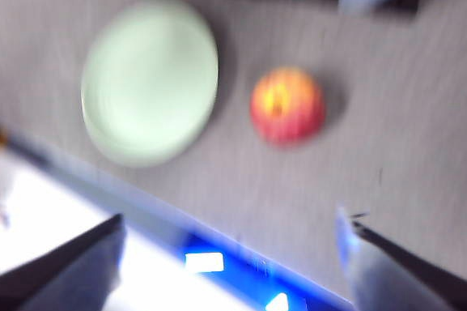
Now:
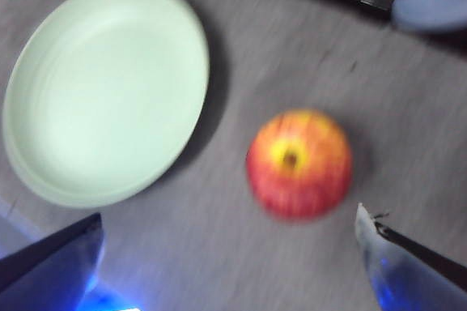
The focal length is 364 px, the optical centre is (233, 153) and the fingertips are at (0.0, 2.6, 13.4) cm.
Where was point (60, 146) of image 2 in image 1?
[123, 121]
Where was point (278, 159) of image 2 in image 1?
[269, 105]
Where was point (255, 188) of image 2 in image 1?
[257, 126]
